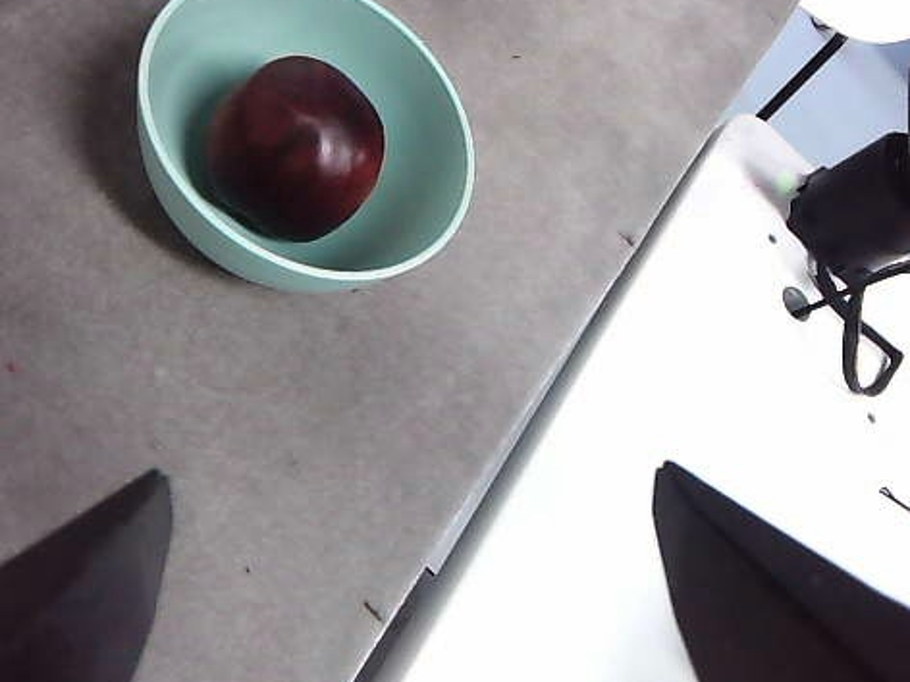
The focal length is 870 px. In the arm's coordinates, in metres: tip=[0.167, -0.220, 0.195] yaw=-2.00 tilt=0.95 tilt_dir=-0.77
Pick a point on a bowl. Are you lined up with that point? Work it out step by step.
Bowl: pixel (199, 49)
Going straight down, the gripper lands at: (173, 645)
Gap right in the picture ≈ -0.023 m, after correcting for the viewing angle (in raw pixels, the point is right of the landing spot)
Gap up in the picture ≈ 0.192 m
Picture right, in the arm's axes = (cos(yaw), sin(yaw)) = (cos(-2.00), sin(-2.00)) = (-0.416, -0.909)
Picture up, in the arm's axes = (-sin(yaw), cos(yaw)) = (0.909, -0.416)
Move = gap right × picture right + gap up × picture up = -0.023 × (-0.416, -0.909) + 0.192 × (0.909, -0.416) = (0.184, -0.059) m
New position = tip + move = (0.167, -0.220) + (0.184, -0.059) = (0.351, -0.279) m
Length of the move = √(0.184² + (-0.059)²) = 0.193 m
Lined up (within 0.02 m)? 0.193 ≥ 0.02, so no
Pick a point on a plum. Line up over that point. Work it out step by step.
Plum: pixel (297, 143)
Going straight down, the gripper lands at: (173, 645)
Gap right in the picture ≈ 0.009 m
Gap up in the picture ≈ 0.145 m
Picture right, in the arm's axes = (cos(yaw), sin(yaw)) = (cos(-2.00), sin(-2.00)) = (-0.416, -0.909)
Picture up, in the arm's axes = (-sin(yaw), cos(yaw)) = (0.909, -0.416)
Move = gap right × picture right + gap up × picture up = 0.009 × (-0.416, -0.909) + 0.145 × (0.909, -0.416) = (0.128, -0.069) m
New position = tip + move = (0.167, -0.220) + (0.128, -0.069) = (0.295, -0.289) m
Length of the move = √(0.128² + (-0.069)²) = 0.145 m
Lined up already (within 0.02 m)? 0.145 ≥ 0.02, so no
